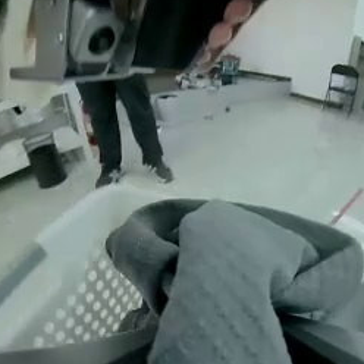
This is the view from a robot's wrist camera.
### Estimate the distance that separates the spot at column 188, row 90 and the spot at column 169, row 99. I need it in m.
0.388 m

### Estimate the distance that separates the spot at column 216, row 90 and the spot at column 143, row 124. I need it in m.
1.928 m

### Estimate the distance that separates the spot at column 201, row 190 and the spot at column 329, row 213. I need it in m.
0.824 m

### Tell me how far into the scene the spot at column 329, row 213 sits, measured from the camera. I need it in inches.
43.7 in

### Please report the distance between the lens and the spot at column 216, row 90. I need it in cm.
301.1 cm

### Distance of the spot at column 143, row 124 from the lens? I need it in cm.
145.7 cm

